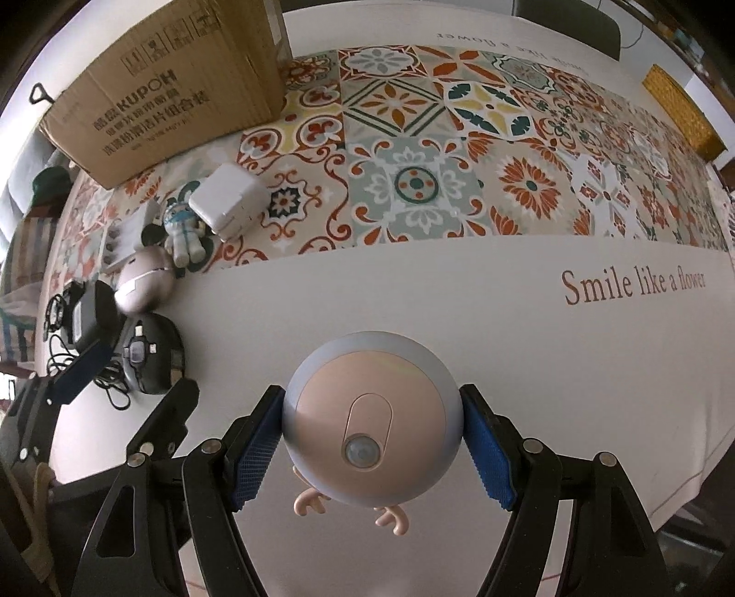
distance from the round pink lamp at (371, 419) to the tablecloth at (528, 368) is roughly 4 inches
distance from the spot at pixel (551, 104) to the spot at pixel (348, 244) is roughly 11 inches
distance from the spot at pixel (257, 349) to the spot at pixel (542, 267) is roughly 7 inches
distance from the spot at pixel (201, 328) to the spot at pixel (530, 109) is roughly 14 inches
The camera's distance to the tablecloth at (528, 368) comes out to 6 inches.
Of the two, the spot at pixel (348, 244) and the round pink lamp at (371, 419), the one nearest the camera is the round pink lamp at (371, 419).
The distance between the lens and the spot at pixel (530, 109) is 8 inches.
